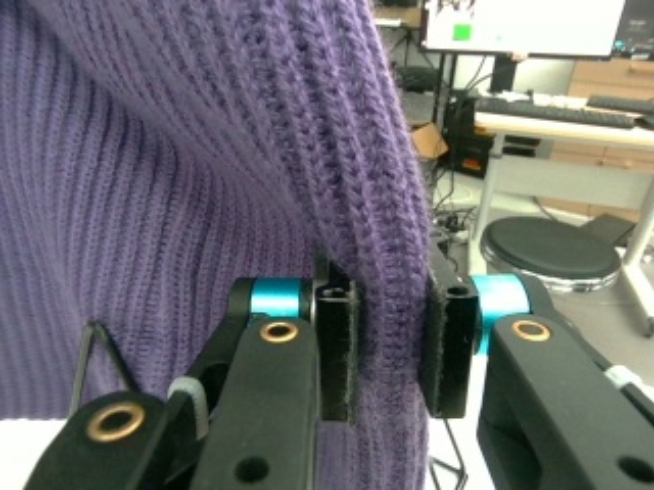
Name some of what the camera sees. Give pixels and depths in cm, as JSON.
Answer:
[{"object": "stand", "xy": [84, 362], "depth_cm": 15.6}, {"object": "ribbed fabric", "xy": [152, 184], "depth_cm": 13.1}]

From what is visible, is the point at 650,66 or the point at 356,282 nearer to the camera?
the point at 356,282

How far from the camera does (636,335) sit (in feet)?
4.768

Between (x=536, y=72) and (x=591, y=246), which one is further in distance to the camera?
(x=536, y=72)

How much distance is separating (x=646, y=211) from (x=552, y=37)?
2.390ft

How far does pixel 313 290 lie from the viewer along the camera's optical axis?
0.085m

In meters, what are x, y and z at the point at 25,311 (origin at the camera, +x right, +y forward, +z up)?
(-0.110, 0.162, -0.024)

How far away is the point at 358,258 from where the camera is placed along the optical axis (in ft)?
0.281

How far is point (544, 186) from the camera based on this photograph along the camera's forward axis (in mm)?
1709

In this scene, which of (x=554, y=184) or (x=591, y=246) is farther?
(x=554, y=184)

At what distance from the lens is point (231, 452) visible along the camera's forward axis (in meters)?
0.048

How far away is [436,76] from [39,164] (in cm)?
298.7

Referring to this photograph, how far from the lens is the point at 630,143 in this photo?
3.860 ft

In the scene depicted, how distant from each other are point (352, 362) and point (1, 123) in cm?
13.8

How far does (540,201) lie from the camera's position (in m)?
2.334

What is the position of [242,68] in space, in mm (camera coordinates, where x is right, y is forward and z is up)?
(-15, 78, 31)

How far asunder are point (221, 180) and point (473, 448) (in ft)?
0.896

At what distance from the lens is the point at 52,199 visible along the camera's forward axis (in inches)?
5.69
